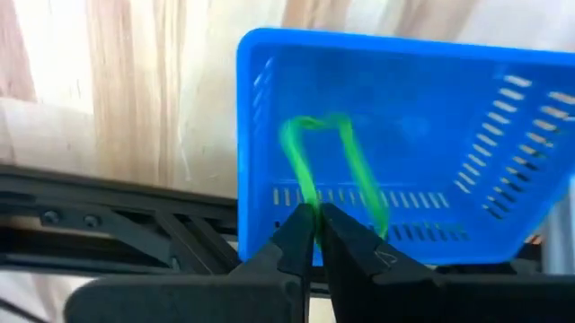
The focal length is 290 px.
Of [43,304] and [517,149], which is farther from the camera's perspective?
[43,304]

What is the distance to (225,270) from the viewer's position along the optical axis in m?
0.156

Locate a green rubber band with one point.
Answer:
[358, 166]

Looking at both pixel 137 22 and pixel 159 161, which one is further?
pixel 159 161

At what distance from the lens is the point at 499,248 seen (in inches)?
6.42

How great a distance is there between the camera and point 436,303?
1.43 inches

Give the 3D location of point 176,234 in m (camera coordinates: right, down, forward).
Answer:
(-0.064, 0.040, 0.163)

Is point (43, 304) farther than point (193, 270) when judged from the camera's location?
Yes

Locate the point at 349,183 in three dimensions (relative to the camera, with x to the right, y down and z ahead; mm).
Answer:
(40, 13, 195)

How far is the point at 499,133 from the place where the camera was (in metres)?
0.163

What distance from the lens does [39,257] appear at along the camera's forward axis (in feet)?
0.604

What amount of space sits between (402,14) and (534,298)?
0.465 ft

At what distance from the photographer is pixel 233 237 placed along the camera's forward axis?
0.188 m

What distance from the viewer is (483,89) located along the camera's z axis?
0.165 m

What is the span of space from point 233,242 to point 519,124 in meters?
0.179

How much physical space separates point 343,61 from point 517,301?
0.135m

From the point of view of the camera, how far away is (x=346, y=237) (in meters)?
0.076
